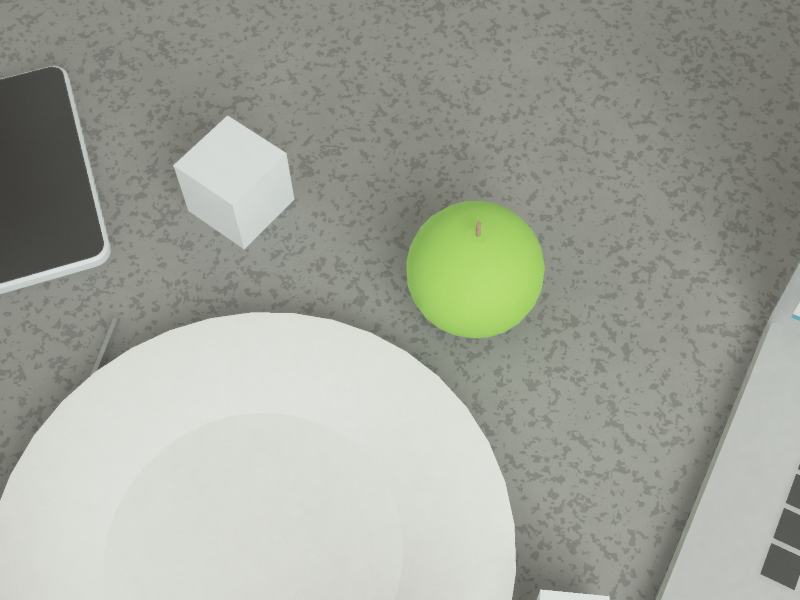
Measure how far point (412, 225) and the cube near (235, 181) are from each other. Round it.
10 cm

Can you tell how far point (441, 262) is from the camera? Round it.
52 cm

Need to know the nearer one: point (412, 225) or point (36, 547).
point (36, 547)

